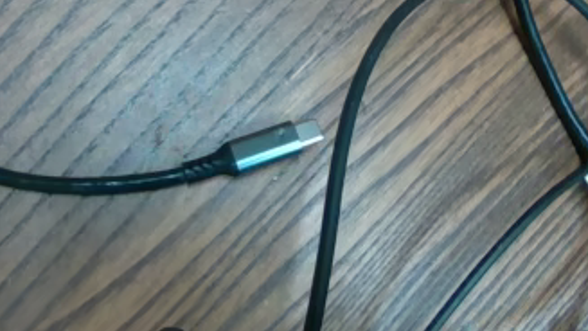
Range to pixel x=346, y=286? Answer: approximately 18.4 cm
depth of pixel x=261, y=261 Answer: approximately 18.1 cm
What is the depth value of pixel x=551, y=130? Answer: approximately 19.9 cm
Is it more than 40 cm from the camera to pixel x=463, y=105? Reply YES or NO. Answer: NO
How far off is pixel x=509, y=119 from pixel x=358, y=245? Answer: approximately 6.9 cm
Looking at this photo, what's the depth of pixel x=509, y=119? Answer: approximately 19.7 cm
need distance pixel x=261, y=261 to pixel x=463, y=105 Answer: approximately 8.5 cm
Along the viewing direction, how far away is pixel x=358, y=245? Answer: approximately 18.6 cm
